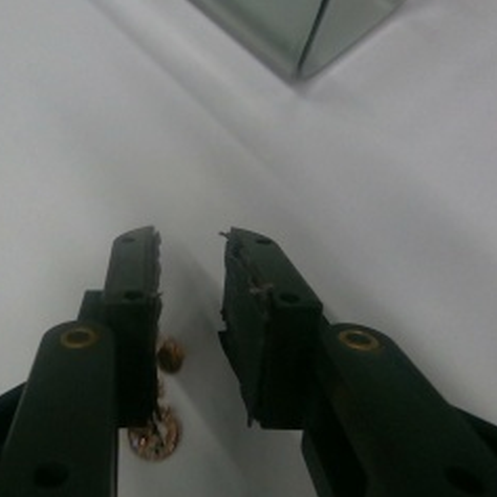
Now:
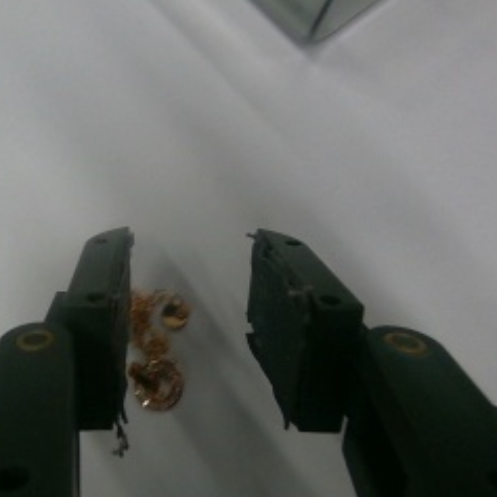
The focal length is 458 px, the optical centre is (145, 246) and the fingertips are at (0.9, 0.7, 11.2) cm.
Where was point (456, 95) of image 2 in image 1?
[452, 123]
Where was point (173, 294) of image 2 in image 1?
[168, 336]
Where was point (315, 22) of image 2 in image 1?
[300, 59]
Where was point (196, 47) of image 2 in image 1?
[186, 89]
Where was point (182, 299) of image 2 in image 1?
[177, 343]
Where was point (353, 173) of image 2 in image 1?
[350, 204]
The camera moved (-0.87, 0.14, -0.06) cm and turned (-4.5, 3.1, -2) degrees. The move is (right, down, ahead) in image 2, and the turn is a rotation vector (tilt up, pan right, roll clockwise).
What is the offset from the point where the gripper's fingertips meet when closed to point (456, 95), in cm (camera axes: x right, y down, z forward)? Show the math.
Same point in image 1: (452, 123)
Lens distortion: small
Without the rotation = (452, 123) rotated by (4.5, -3.1, 2) degrees = (428, 99)
Parallax in x = 428 - 456 = -28 px
Pixels from centre = 428 - 145 = 283 px
Depth = (focal length * move right - pixels from centre * move ahead) / parallax = (458 * (-0.87) - 283 * (-0.06)) / (-28) = (-398.46 - (-16.98)) / (-28) = -381.48 / (-28) = 13.6 cm
Right of the camera = (x - centre x) * depth / focal length = (456 - 145) * 13.6 / 458 = 9.2 cm
Down from the camera = (y - centre y) * depth / focal length = (95 - 246) * 13.6 / 458 = -4.5 cm
Offset = (right, down, depth) - fingertips = (9.2, -4.5, 13.6) - (0.9, 0.7, 11.2) = (8.3, -5.2, 2.4) cm
Between the fingers? no
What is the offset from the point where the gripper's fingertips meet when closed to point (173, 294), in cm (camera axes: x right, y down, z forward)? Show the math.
Same point in image 1: (168, 336)
Lens distortion: small
Without the rotation = (168, 336) rotated by (4.5, -3.1, 2) degrees = (141, 299)
Parallax in x = 141 - 173 = -32 px
Pixels from centre = 141 - 145 = -4 px
Depth = (focal length * move right - pixels from centre * move ahead) / parallax = (458 * (-0.87) - (-4) * (-0.06)) / (-32) = (-398.46 - 0.24) / (-32) = -398.7 / (-32) = 12.5 cm
Right of the camera = (x - centre x) * depth / focal length = (173 - 145) * 12.5 / 458 = 0.8 cm
Down from the camera = (y - centre y) * depth / focal length = (294 - 246) * 12.5 / 458 = 1.3 cm
Offset = (right, down, depth) - fingertips = (0.8, 1.3, 12.5) - (0.9, 0.7, 11.2) = (-0.1, 0.6, 1.3) cm
Between the fingers? maybe
